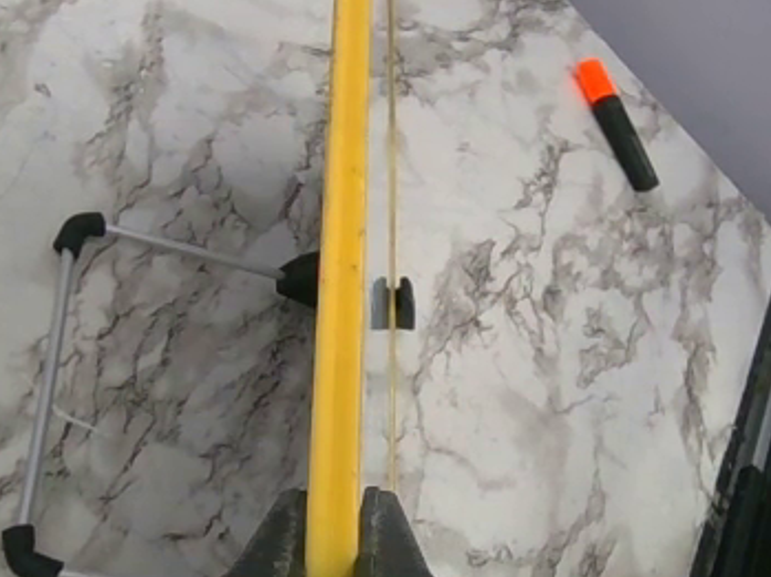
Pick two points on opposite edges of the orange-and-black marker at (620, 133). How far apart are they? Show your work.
True span ≈ 10.9 cm
Edges: (584, 60), (648, 189)
Apparent span = √((648 − 584)² + (189 − 60)²) = 144 px
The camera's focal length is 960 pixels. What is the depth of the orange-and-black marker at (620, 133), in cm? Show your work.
Depth = focal length × true span ÷ apparent span = 960 × 10.9 ÷ 144 = 72.7 cm
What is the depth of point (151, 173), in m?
0.443
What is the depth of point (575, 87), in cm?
70.8
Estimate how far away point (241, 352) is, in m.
0.429
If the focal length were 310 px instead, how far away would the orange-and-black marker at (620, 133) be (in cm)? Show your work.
Depth = focal length × true span ÷ apparent span = 310 × 10.9 ÷ 144 = 23.5 cm
